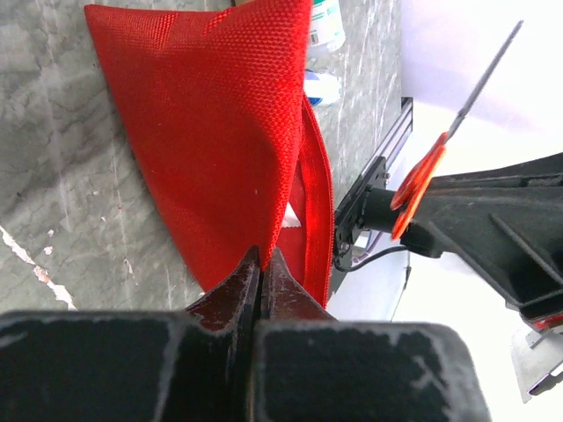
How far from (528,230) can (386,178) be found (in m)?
0.464

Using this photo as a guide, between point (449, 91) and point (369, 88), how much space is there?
249 mm

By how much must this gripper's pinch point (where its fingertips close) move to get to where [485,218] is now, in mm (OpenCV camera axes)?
(89, -16, 1)

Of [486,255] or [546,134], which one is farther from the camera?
[546,134]

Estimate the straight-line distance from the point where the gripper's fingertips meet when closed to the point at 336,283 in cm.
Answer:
36.6

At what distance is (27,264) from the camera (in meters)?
0.160

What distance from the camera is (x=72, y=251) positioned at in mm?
177

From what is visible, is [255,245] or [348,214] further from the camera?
[348,214]

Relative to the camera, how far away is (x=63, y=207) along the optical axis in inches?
6.66

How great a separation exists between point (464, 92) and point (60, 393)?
733 mm

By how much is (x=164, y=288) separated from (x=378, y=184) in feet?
1.395

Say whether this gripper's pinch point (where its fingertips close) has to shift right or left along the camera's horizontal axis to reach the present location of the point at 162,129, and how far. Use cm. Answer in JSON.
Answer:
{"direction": "left", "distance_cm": 5.0}

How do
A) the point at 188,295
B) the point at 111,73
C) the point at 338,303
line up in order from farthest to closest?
1. the point at 338,303
2. the point at 188,295
3. the point at 111,73

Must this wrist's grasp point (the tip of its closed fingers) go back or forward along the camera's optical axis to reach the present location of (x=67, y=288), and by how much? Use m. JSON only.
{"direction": "forward", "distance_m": 0.028}

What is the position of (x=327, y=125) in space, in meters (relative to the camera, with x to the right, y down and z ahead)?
(0.054, -0.101, 0.396)

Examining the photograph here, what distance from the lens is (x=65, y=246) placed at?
0.173m

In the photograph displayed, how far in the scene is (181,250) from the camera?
0.219 meters

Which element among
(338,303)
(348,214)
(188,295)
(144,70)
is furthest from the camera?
(338,303)

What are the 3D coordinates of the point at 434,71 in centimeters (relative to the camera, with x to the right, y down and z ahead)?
(28.3, -26.1, 63.0)

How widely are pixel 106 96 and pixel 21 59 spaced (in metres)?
0.038

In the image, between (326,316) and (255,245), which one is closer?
(326,316)

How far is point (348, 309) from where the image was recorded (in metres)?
0.585

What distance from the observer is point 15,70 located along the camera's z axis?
0.469ft

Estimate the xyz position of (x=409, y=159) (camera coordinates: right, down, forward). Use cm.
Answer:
(28.5, -11.9, 75.9)

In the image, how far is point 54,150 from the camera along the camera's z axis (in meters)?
0.161

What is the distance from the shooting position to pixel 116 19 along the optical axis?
141mm

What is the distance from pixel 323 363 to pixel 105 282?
19.6 centimetres
